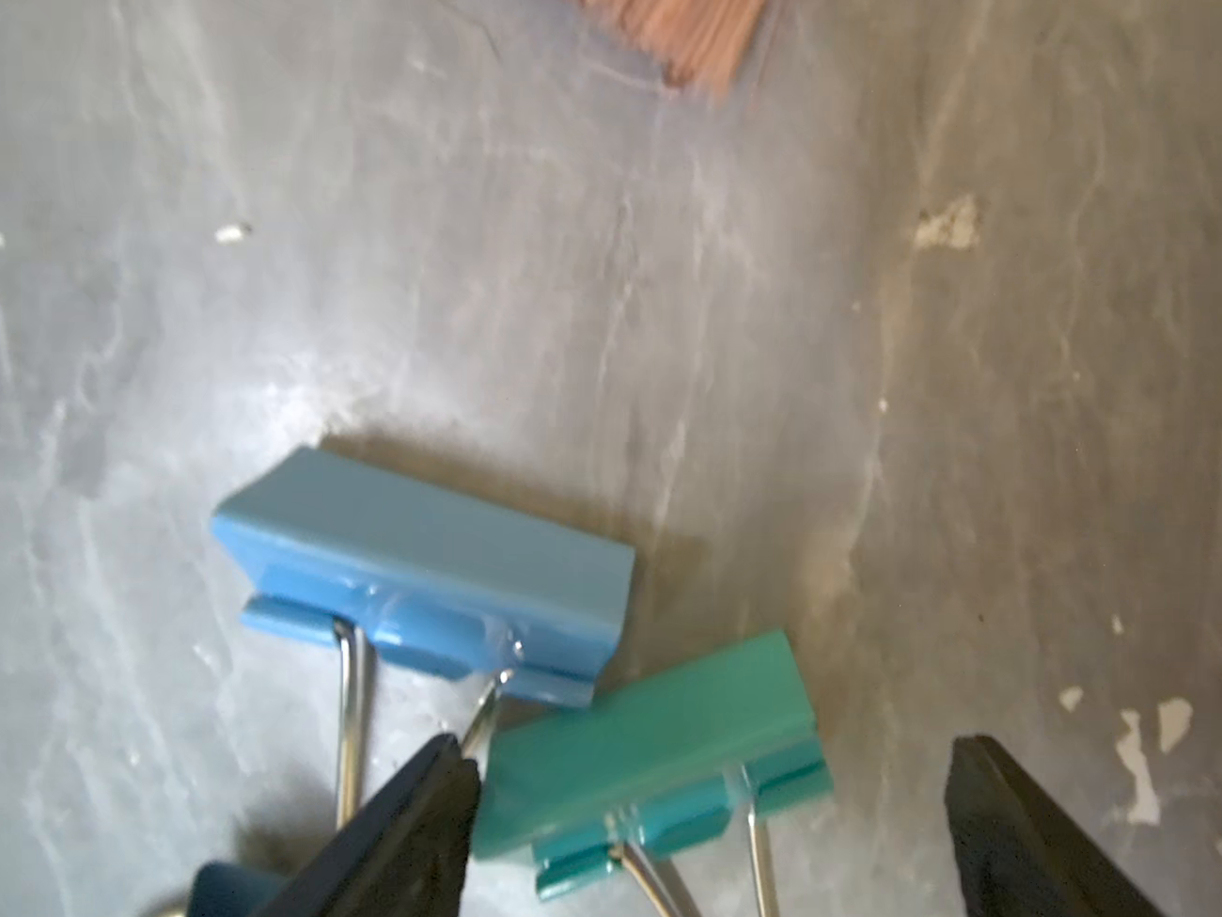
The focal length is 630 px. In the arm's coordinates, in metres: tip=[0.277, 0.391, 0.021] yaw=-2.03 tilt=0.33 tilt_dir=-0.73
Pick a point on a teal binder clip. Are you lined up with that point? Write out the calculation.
Teal binder clip: at (650, 747)
Spot straight below the gripper: (706, 769)
Offset right in the picture ≈ -0.008 m
Offset up in the picture ≈ 0.003 m
Picture right, in the arm's axes = (cos(yaw), sin(yaw)) = (cos(-2.03), sin(-2.03)) = (-0.443, -0.896)
Picture up, in the arm's axes = (-sin(yaw), cos(yaw)) = (0.896, -0.443)
Move = offset right · picture right + offset up · picture up = -0.008 · (-0.443, -0.896) + 0.003 · (0.896, -0.443) = (0.006, 0.006) m
New position = tip + move = (0.277, 0.391) + (0.006, 0.006) = (0.283, 0.397) m
Distance to move = √(0.006² + 0.006²) = 0.008 m
Lined up (within 0.02 m)? 0.008 < 0.02, so yes
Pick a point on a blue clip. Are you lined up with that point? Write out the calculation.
Blue clip: at (427, 565)
Spot straight below the gripper: (706, 769)
Offset right in the picture ≈ -0.037 m
Offset up in the picture ≈ 0.032 m
Picture right, in the arm's axes = (cos(yaw), sin(yaw)) = (cos(-2.03), sin(-2.03)) = (-0.443, -0.896)
Picture up, in the arm's axes = (-sin(yaw), cos(yaw)) = (0.896, -0.443)
Move = offset right · picture right + offset up · picture up = -0.037 · (-0.443, -0.896) + 0.032 · (0.896, -0.443) = (0.045, 0.019) m
New position = tip + move = (0.277, 0.391) + (0.045, 0.019) = (0.322, 0.410) m
Distance to move = √(0.045² + 0.019²) = 0.049 m
Lined up (within 0.02 m)? 0.049 ≥ 0.02, so no
